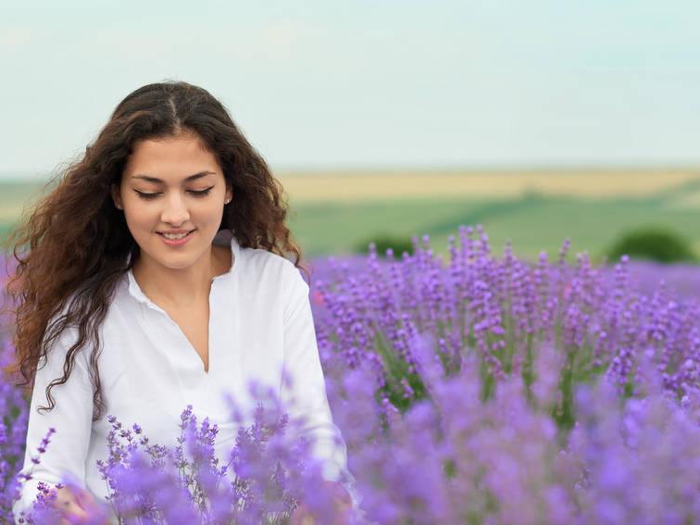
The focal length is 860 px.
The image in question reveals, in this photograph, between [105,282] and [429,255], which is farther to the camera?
[429,255]

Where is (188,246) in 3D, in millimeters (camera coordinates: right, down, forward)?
(-408, -40, 2154)

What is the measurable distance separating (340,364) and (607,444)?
1.36 m

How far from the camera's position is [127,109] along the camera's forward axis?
2251 millimetres

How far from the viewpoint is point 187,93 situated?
232cm

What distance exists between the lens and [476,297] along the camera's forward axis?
2995mm

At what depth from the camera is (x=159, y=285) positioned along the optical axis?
7.63ft

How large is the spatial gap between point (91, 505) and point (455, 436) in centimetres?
92

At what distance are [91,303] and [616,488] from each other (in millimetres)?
1615

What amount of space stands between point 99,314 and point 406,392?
107cm

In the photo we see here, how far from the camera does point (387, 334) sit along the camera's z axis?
304 cm

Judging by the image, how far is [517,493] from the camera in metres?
1.06

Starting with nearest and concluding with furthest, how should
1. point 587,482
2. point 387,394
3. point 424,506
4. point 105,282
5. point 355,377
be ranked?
1. point 424,506
2. point 355,377
3. point 587,482
4. point 105,282
5. point 387,394

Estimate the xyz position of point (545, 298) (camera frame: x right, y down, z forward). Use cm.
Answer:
(77, 14, 342)

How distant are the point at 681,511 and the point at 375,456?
0.41 meters

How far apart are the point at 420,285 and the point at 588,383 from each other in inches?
27.2

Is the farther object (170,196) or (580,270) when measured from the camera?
(580,270)

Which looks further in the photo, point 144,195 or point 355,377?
point 144,195

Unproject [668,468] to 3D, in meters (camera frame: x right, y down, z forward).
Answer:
(0.41, 0.27, 1.13)

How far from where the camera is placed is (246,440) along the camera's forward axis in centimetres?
161

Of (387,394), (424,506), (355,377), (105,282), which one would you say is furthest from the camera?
(387,394)

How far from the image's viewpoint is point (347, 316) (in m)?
2.91

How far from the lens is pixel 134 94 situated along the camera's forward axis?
2.33 metres
